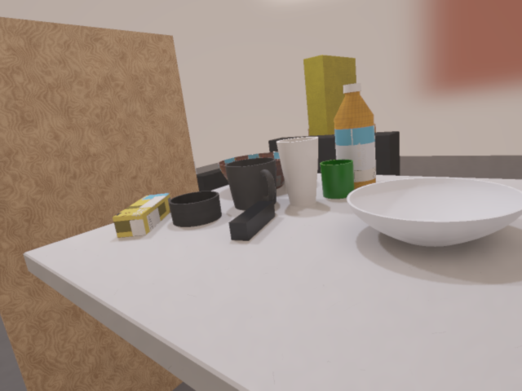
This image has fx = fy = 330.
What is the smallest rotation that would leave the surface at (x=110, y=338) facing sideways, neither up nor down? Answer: About 0 degrees
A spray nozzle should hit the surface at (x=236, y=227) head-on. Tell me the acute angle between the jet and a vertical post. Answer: About 90 degrees
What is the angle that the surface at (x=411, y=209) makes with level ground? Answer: About 33 degrees
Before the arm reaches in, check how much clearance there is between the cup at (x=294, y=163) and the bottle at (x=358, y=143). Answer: About 6.6 cm
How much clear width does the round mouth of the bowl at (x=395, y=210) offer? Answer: About 16.6 cm
